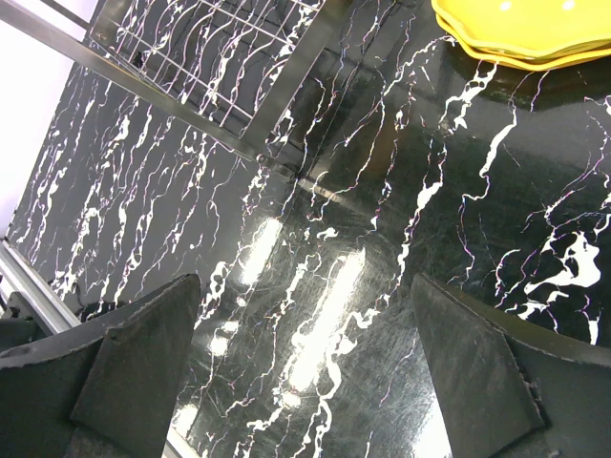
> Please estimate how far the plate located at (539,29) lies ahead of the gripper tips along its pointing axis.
About 21.4 centimeters.
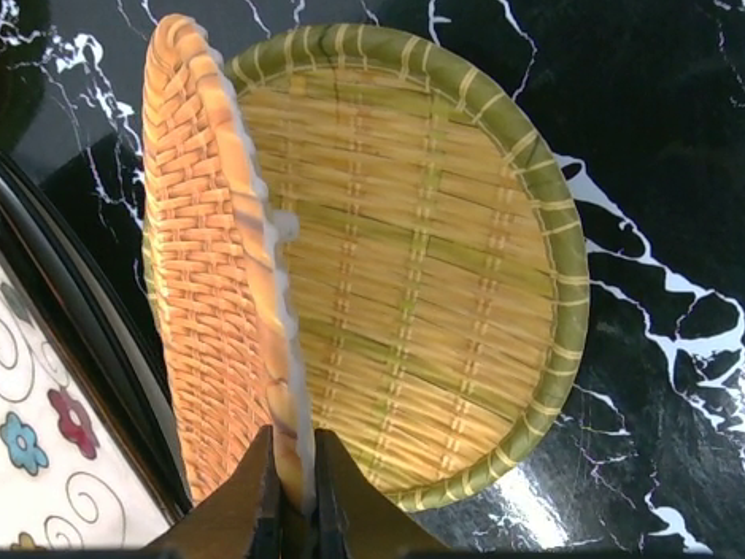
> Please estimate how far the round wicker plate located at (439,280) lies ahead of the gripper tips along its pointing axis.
About 8.0 centimeters.
